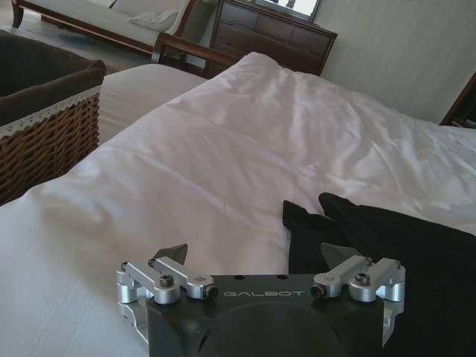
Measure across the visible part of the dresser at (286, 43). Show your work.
Real span ≈ 113.1 cm
Edge pixels: (216, 20), (327, 57)
Span in the image = √((327 - 216)² + (57 - 20)²) = 117 px
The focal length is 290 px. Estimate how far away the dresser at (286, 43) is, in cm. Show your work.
Depth = focal length × real span / span in the image = 290 × 113.1 / 117 = 280.3 cm
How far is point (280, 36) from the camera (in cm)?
278.8
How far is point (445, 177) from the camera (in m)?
0.682
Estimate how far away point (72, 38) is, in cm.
314.8
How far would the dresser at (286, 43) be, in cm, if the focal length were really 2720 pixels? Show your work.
Depth = focal length × real span / span in the image = 2720 × 113.1 / 117 = 2629.3 cm
